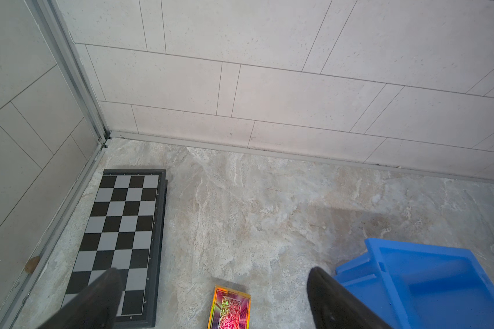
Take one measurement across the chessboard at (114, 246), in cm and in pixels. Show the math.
Physical size ≈ 12.6 cm
Opposite edges: (80, 243), (160, 250)
Size in the image = √((160 - 80)² + (250 - 243)²) = 80 px
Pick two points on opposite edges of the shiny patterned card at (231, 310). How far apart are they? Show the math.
Physical size ≈ 5.7 cm
Opposite edges: (211, 307), (249, 314)
Size in the image = √((249 - 211)² + (314 - 307)²) = 39 px
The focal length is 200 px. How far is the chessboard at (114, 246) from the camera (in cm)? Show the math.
Distance from the camera = focal length × physical size / size in the image = 200 × 12.6 / 80 = 31.5 cm
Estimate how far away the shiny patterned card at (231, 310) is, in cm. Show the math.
Distance from the camera = focal length × physical size / size in the image = 200 × 5.7 / 39 = 29.2 cm
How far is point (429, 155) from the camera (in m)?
0.482
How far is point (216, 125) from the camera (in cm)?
48.3
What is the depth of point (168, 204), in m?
0.399
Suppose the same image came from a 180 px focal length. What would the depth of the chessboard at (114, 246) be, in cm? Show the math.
Distance from the camera = focal length × physical size / size in the image = 180 × 12.6 / 80 = 28.4 cm
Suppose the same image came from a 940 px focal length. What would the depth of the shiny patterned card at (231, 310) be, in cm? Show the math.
Distance from the camera = focal length × physical size / size in the image = 940 × 5.7 / 39 = 137.4 cm
